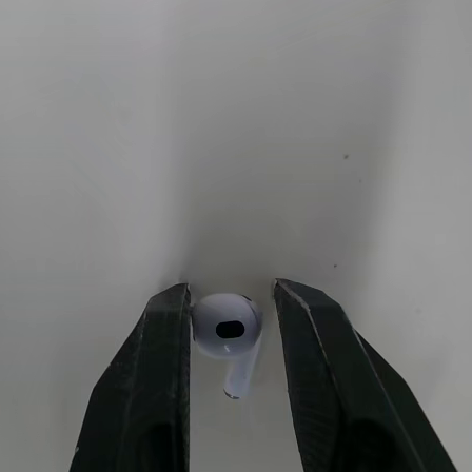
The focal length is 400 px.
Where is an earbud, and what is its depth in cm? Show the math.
Location: (225, 318)
Edges: (198, 346), (258, 346)
Size in the image = 258 - 198 = 60 px
True size ≈ 1.5 cm
Distance = focal length * true size / size in the image = 400 * 1.5 / 60 = 10.0 cm
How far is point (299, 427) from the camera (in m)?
0.075
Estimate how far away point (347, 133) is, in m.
0.094
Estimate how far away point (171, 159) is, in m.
0.094
